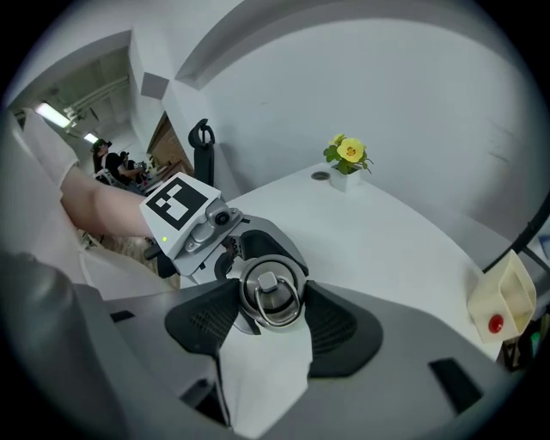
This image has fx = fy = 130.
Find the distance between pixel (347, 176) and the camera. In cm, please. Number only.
30.6
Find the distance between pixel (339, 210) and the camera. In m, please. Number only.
0.311
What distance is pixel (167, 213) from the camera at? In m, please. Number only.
0.117
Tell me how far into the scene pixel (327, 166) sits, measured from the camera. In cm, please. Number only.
48.7
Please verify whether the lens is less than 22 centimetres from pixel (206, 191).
Yes
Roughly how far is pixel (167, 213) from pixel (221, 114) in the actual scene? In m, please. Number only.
0.997
